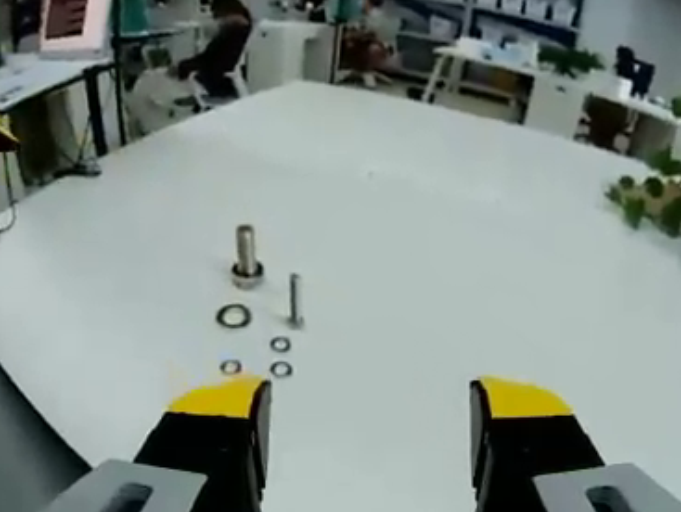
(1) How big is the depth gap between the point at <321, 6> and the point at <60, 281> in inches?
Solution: 141.5 inches
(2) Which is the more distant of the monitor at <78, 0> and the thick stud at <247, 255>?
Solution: The monitor
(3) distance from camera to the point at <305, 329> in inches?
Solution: 14.7 inches
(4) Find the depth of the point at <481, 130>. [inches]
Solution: 37.4 inches
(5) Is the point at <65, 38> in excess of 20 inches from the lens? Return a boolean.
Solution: True
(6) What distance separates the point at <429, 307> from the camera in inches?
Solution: 16.1 inches
